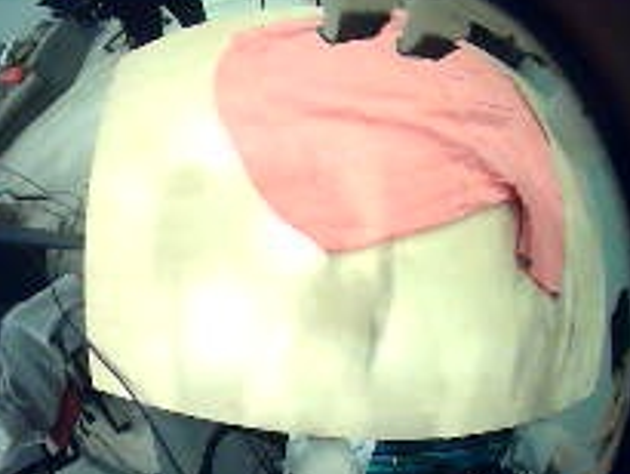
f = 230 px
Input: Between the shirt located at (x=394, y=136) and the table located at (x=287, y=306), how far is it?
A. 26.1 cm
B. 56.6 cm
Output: A. 26.1 cm
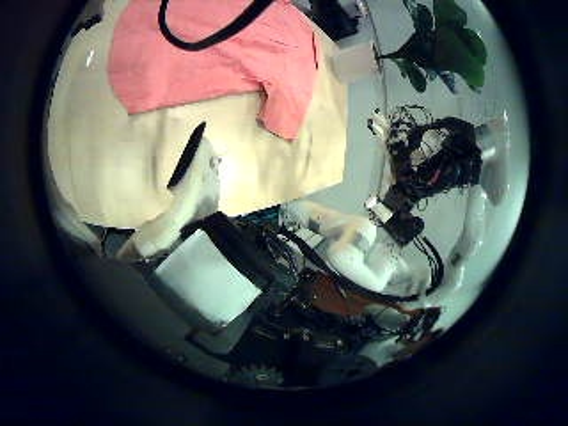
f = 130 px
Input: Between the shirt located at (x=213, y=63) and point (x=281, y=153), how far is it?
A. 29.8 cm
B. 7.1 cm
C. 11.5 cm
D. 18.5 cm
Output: A. 29.8 cm
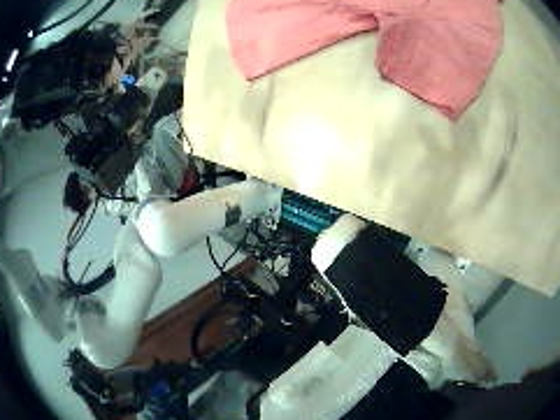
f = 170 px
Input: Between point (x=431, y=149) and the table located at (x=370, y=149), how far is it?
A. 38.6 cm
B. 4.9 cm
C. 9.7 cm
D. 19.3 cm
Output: C. 9.7 cm
